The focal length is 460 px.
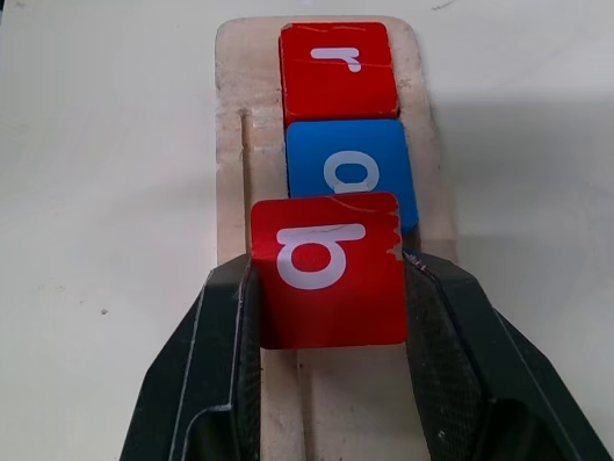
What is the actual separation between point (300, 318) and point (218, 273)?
0.020m

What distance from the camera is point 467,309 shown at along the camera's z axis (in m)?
0.072

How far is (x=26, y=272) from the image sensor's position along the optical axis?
0.412 feet

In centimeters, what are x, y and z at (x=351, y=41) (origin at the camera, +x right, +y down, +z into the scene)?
(1.3, -5.5, 13.4)

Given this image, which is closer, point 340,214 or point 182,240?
point 340,214

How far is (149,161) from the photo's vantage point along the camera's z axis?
138 millimetres

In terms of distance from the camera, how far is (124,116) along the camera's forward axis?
14.3cm

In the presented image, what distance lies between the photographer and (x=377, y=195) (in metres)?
0.099

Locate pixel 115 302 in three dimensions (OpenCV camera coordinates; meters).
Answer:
(-0.053, 0.020, 0.125)

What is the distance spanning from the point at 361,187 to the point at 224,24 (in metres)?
0.073

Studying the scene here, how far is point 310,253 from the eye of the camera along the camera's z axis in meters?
0.096

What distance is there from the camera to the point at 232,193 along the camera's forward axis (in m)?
0.126

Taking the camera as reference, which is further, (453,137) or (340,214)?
(453,137)

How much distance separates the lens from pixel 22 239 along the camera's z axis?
0.421 feet

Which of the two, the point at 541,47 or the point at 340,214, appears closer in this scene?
the point at 340,214

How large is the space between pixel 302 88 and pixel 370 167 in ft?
0.099

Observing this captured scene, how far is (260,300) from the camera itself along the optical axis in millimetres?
94

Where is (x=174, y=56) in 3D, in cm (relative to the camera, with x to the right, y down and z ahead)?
(-4.4, -5.8, 15.1)

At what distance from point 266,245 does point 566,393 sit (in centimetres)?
5.8

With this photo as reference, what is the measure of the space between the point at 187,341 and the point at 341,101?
0.276ft

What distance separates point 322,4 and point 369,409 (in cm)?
13.2
